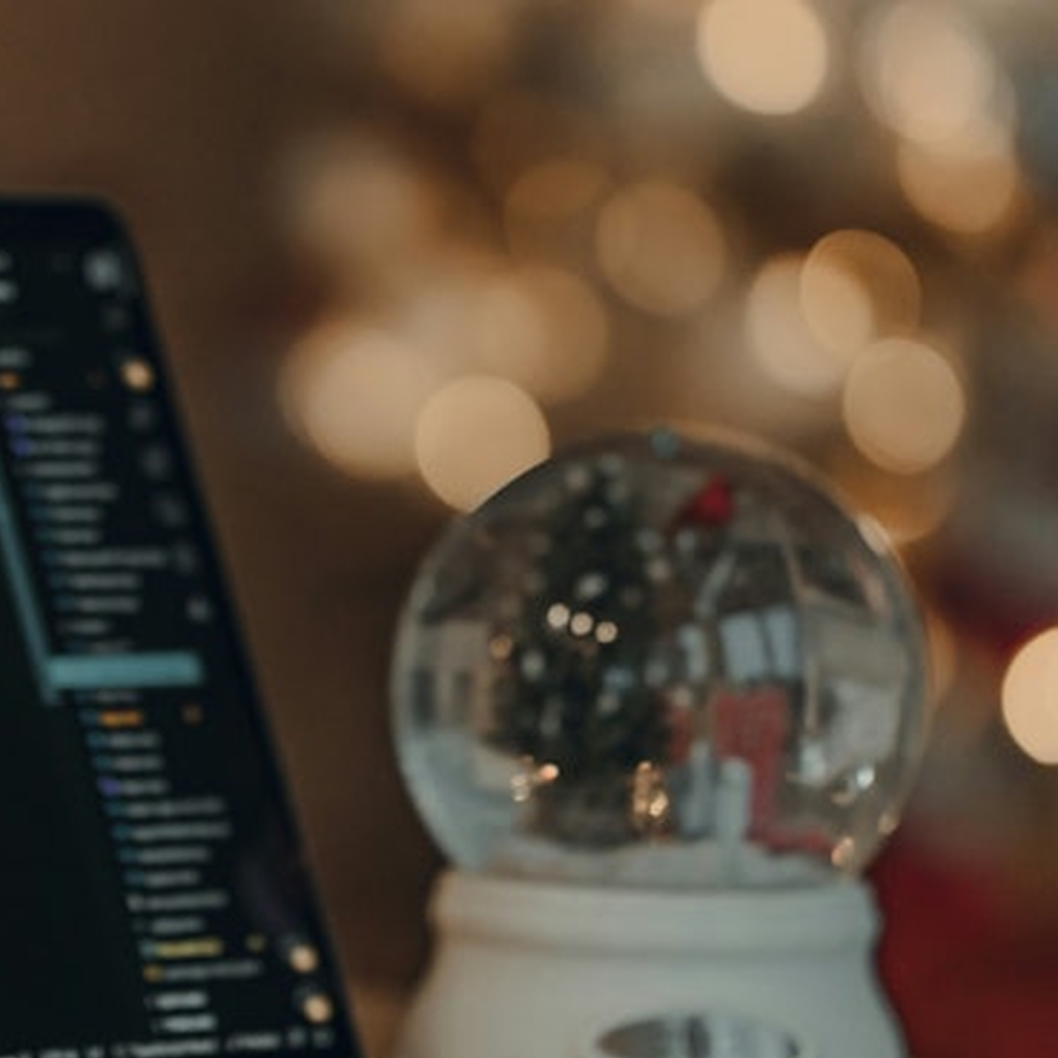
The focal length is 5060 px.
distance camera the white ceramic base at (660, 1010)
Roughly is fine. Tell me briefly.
The white ceramic base at (660, 1010) sits about 103 cm away.
